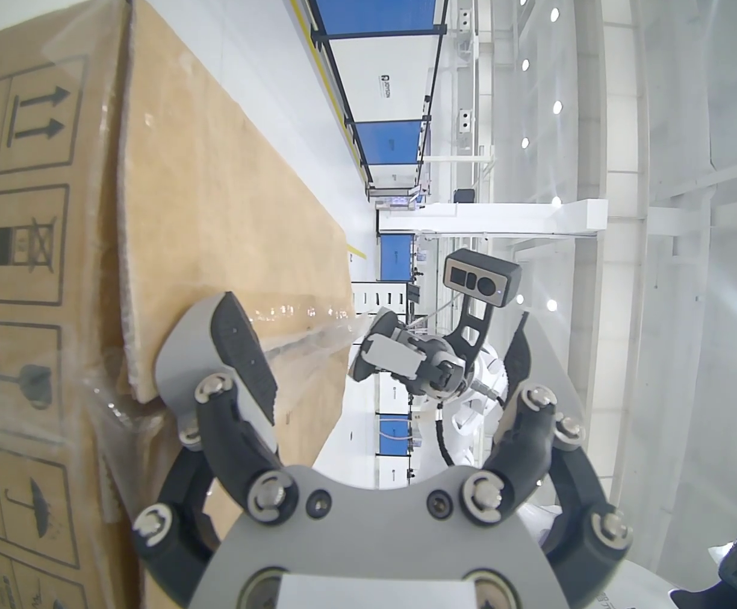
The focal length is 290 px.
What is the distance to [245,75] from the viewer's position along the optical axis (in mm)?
1481

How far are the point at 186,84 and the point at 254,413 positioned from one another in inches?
4.60

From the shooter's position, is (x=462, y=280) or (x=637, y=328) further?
(x=637, y=328)

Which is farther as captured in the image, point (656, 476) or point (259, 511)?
point (656, 476)

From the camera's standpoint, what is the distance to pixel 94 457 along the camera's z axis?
77 mm

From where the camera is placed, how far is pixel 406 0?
2.046 m

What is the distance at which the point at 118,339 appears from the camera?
0.272 ft

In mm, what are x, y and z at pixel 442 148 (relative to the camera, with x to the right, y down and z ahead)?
(1689, -3581, 6451)

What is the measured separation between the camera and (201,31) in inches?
44.08

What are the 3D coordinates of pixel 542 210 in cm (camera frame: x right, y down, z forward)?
(395.5, -214.0, 630.4)

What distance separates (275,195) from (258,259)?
4.9cm

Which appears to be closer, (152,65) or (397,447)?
(152,65)

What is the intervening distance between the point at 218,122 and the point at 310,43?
3.159 metres

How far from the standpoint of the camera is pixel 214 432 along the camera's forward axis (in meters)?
0.071

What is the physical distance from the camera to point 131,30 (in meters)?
0.075

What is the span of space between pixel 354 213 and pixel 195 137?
490.3cm

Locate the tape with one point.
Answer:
[315, 337]

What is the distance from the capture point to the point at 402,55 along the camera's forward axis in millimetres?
2615
